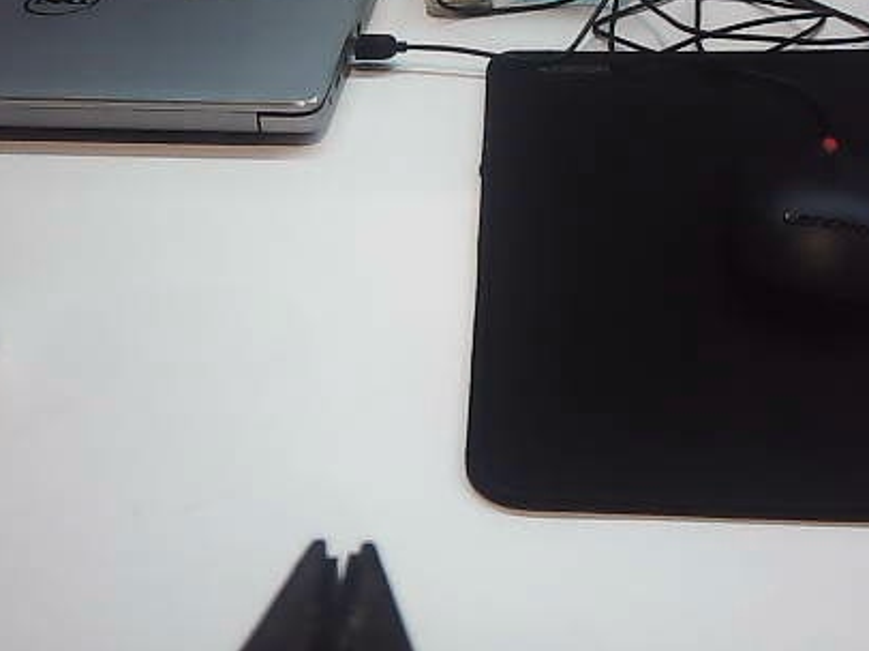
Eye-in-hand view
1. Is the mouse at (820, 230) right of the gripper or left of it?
right
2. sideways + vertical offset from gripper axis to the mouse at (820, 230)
right: 5.1 inches / down: 3.6 inches
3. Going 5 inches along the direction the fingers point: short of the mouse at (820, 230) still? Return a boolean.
true
